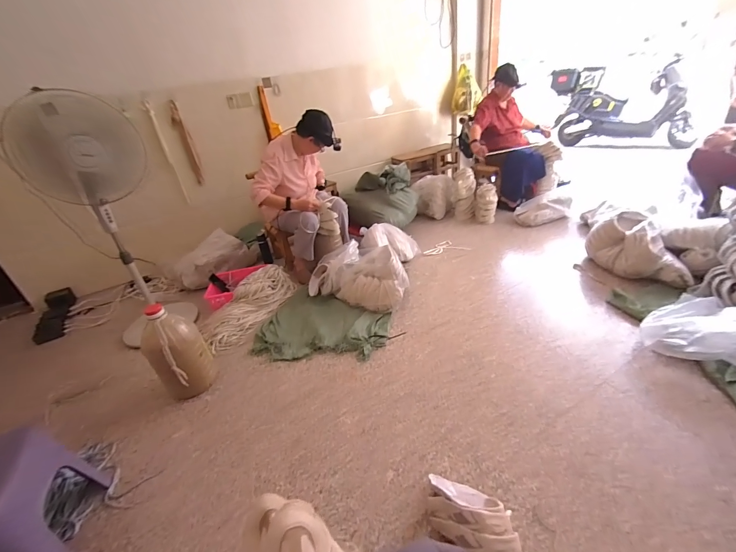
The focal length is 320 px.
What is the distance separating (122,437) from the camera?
3.731 feet

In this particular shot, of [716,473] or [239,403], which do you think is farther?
[239,403]

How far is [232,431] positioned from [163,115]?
173.5cm

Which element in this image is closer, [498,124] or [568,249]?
[568,249]

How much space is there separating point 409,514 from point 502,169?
7.684ft

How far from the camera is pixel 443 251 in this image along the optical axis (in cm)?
203.6

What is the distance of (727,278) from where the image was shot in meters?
1.28

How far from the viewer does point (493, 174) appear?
8.279 feet

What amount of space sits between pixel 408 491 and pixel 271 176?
1.49 meters

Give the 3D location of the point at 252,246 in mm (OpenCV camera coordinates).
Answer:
(-754, -189, 2107)

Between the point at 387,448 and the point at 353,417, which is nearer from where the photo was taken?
the point at 387,448

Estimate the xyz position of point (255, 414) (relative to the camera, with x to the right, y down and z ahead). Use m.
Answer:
(-0.422, 0.517, 1.209)

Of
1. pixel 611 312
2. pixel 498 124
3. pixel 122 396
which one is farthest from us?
pixel 498 124

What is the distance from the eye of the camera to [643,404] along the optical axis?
3.412ft

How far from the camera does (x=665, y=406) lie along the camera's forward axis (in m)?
1.03

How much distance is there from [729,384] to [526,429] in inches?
26.60

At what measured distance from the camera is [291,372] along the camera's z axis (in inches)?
52.63

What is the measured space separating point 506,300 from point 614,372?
0.51m

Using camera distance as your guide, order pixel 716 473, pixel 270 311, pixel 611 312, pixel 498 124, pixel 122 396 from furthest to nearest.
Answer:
pixel 498 124 → pixel 270 311 → pixel 611 312 → pixel 122 396 → pixel 716 473

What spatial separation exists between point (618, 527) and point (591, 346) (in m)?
0.65

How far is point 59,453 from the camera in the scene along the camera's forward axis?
0.91 m

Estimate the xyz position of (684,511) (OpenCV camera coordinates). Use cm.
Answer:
(79.4, 59.0, 81.1)

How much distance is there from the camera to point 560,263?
1865 mm
